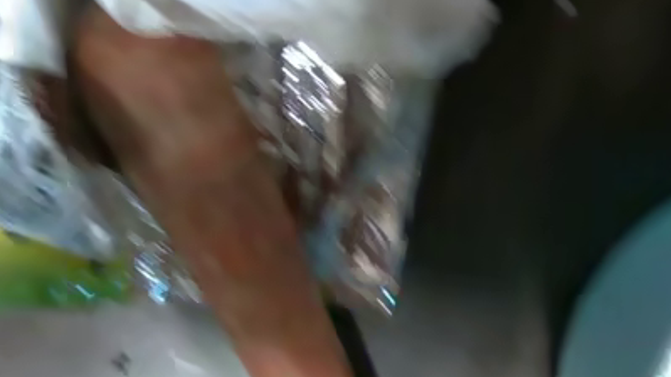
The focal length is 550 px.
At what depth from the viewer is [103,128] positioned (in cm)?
9.2

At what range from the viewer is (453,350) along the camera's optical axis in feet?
0.436

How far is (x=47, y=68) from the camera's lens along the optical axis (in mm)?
82

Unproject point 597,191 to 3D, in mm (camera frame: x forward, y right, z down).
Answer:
(133, 61, 1)

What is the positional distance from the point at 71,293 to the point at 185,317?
0.046m

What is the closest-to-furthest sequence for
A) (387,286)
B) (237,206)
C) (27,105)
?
1. (27,105)
2. (237,206)
3. (387,286)

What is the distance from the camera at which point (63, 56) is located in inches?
3.36

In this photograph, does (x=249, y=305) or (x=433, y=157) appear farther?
(x=433, y=157)

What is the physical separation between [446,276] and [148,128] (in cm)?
7.7

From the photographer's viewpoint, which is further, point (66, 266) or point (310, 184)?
point (310, 184)

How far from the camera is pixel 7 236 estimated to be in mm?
77

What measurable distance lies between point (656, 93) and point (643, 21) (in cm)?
1.7

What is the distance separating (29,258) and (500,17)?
108 mm

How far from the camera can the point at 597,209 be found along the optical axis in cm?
13.4

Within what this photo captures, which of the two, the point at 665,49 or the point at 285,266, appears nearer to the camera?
the point at 285,266

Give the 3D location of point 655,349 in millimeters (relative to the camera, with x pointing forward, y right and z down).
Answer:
(99, 56, 28)

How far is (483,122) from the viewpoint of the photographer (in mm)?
129

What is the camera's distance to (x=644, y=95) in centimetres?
13.3

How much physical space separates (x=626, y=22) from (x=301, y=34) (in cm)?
8.3

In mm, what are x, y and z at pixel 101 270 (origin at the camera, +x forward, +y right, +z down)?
(84, -38, 13)

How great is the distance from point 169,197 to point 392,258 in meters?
0.054

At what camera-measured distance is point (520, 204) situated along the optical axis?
0.432 ft

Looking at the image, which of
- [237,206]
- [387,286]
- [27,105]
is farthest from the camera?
[387,286]
